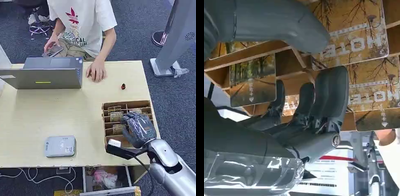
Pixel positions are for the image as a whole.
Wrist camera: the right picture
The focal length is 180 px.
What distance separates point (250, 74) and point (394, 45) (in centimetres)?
11.9

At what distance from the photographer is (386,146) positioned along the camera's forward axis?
68.8 cm

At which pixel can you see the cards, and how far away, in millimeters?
(358, 27), 120 millimeters

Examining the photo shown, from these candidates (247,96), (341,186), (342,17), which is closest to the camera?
(342,17)

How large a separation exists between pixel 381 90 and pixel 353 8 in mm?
67

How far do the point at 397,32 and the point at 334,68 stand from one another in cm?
5.5

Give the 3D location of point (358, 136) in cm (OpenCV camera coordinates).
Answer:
(113.5, 76.2, 354.0)

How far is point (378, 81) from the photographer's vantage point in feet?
0.475

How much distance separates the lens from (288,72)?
0.525 feet

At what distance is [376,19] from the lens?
4.48 inches

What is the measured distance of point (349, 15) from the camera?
0.122 meters

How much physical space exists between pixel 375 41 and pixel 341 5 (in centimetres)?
3.6

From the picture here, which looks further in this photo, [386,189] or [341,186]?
[341,186]

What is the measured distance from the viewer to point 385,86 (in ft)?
0.467

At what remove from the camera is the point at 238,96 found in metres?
0.170

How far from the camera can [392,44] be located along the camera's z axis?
0.425 feet

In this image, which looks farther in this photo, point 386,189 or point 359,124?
point 386,189

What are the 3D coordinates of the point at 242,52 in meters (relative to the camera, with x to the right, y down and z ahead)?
(-0.048, -0.038, 0.159)
